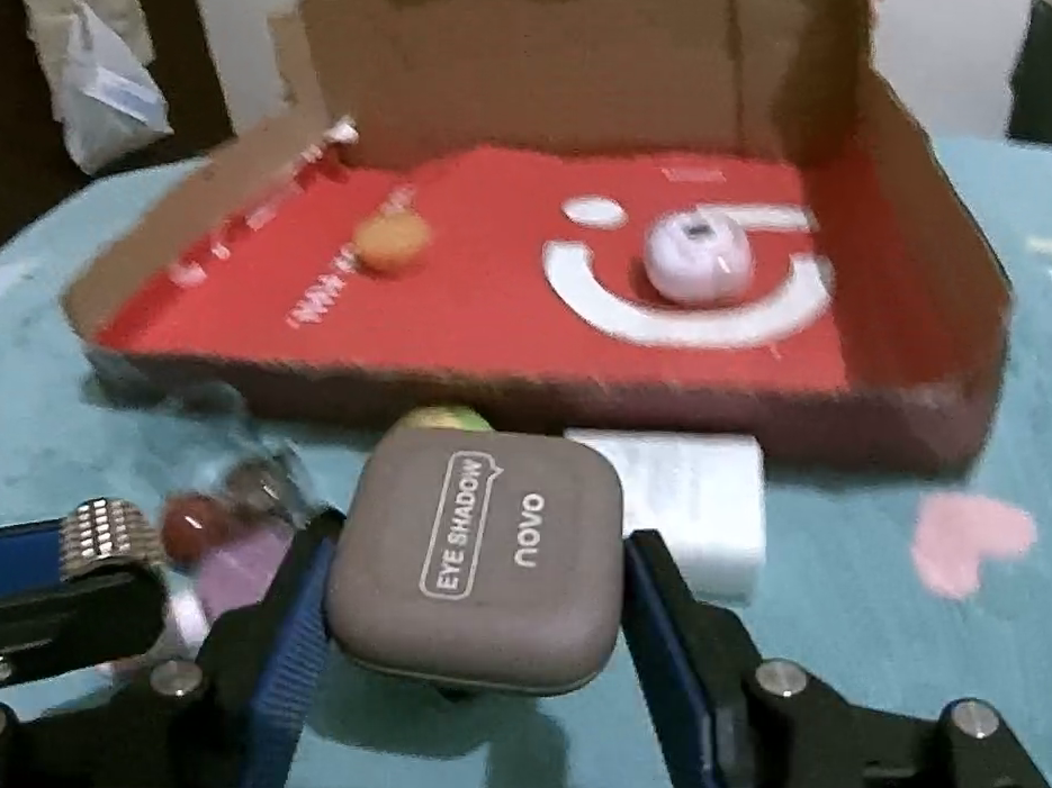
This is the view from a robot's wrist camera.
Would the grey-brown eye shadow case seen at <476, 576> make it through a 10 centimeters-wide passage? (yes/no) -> yes
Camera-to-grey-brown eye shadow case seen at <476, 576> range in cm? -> 10.0 centimeters
